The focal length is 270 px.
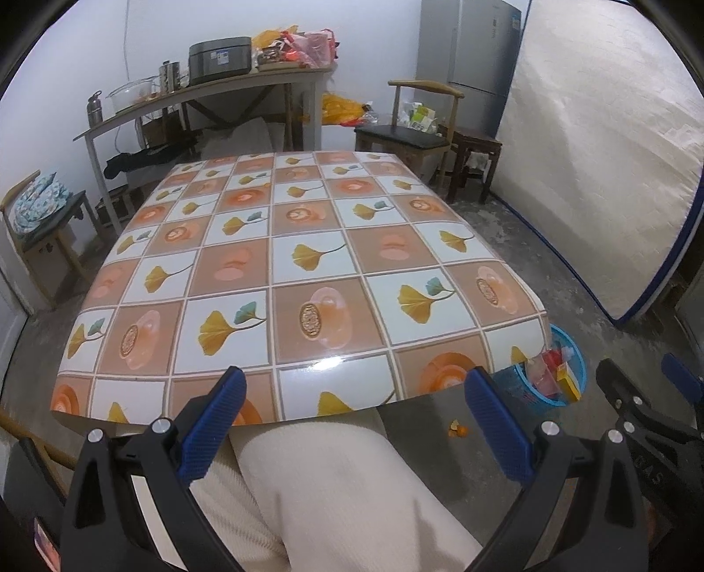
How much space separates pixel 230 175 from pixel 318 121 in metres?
0.553

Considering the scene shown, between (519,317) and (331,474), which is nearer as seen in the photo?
(331,474)

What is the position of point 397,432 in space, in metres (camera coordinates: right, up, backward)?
(0.117, -0.334, -0.587)

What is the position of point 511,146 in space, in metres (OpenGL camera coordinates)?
(1.031, 0.946, -1.309)

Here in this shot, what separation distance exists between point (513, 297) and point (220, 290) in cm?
30.4

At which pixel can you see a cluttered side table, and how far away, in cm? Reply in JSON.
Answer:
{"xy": [198, 97], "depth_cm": 69.4}

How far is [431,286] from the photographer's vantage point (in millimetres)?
279

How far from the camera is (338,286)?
10.85 inches

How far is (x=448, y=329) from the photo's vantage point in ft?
0.778

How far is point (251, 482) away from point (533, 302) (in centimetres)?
30.2

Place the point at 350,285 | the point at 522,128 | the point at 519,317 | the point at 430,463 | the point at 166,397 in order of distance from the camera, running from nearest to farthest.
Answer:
1. the point at 166,397
2. the point at 519,317
3. the point at 350,285
4. the point at 430,463
5. the point at 522,128

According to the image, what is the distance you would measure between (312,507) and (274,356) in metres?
0.124

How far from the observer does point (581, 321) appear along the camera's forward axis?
2.773 feet

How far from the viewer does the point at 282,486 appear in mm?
150

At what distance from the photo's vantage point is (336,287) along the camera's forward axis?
27.5cm

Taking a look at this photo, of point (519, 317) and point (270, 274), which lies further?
point (270, 274)

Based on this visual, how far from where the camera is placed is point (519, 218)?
139.2cm

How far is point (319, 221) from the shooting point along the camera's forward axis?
367 millimetres

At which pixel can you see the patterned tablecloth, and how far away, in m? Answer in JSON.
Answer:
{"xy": [307, 263], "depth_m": 0.299}
